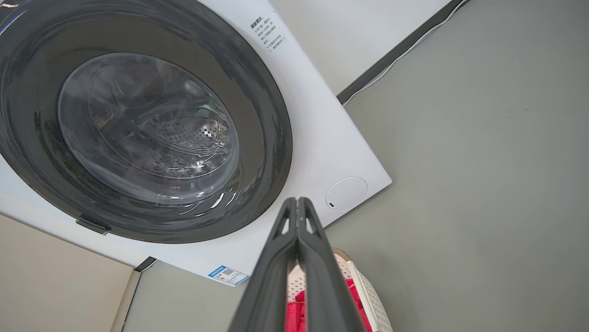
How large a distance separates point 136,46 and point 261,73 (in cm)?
16.1

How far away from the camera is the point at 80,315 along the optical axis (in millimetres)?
1115

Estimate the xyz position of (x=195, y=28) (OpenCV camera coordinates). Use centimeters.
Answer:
(-12.2, -19.1, 27.9)

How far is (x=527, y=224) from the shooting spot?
13.10 inches

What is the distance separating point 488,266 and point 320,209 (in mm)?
334

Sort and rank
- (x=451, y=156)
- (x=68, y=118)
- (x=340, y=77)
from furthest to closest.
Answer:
(x=340, y=77)
(x=451, y=156)
(x=68, y=118)

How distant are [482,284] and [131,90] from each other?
2.020 feet

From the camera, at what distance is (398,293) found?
0.416 meters

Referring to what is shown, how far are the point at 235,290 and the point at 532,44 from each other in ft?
3.424

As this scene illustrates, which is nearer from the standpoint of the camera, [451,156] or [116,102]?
[116,102]

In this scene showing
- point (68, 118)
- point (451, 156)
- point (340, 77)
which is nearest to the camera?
point (68, 118)

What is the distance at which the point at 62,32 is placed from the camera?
25.3 centimetres

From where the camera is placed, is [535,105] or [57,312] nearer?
[535,105]

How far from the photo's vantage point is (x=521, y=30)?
52.6cm

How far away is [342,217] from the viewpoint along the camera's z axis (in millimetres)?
609

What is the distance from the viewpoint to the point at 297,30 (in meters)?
0.725

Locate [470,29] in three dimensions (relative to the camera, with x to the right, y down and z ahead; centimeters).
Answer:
(53.9, -46.4, 66.1)

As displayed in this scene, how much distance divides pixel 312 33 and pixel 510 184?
2.237 feet

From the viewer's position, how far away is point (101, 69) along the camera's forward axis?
30.6cm

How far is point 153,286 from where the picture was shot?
1.240 meters

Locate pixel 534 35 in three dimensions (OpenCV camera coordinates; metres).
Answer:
(0.568, -0.343, 0.491)

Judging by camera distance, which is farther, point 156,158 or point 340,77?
point 340,77

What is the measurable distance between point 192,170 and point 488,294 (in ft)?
1.830
